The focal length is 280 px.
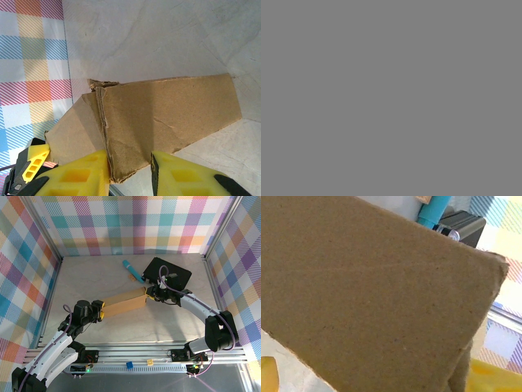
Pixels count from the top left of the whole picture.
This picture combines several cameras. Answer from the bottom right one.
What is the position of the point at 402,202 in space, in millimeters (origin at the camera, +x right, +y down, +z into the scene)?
(13, -112, 334)

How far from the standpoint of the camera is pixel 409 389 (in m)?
0.074

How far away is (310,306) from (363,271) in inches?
0.77

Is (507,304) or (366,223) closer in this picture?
(366,223)

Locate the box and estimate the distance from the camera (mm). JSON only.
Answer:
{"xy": [331, 288], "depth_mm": 83}

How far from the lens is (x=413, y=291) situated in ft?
0.258

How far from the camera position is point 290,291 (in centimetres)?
8.6

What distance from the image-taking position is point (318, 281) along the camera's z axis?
0.085 m

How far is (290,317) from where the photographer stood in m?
0.084

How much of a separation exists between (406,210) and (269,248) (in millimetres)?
286

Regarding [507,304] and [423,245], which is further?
[507,304]

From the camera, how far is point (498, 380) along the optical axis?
79 millimetres

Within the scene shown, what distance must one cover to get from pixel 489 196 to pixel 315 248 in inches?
26.01

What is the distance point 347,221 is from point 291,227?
21mm

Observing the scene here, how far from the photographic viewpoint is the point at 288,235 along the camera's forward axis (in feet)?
0.298

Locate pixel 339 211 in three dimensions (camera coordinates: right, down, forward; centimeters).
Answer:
(-1.7, -2.7, 8.9)

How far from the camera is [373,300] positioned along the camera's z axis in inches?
3.15

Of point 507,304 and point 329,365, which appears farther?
point 507,304
